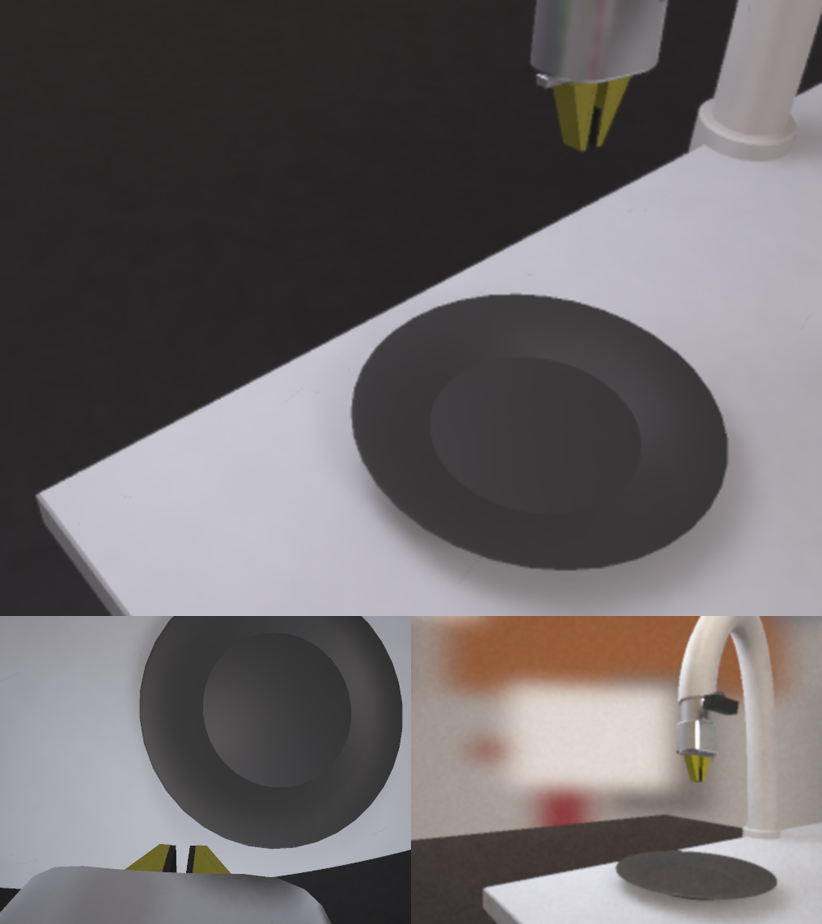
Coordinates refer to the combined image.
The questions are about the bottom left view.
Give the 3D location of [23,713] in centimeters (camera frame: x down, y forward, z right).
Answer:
(-4.9, 25.2, -16.2)

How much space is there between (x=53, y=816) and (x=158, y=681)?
14.8cm

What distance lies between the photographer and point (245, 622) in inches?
9.92

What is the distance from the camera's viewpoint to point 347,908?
1.150 meters

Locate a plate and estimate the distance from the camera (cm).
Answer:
[271,711], 26.5 cm

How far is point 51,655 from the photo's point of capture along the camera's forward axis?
0.250m

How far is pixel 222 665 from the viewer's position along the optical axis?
0.846ft

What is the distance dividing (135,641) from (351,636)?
192 millimetres

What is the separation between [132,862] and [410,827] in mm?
283

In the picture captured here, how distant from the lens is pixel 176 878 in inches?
2.42

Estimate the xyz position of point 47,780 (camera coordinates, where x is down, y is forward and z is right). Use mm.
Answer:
(10, 260, -137)

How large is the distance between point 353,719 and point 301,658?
2.88 inches

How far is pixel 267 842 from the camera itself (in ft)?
0.853

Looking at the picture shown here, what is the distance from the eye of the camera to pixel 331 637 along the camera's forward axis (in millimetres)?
258

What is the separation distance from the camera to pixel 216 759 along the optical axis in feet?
0.866
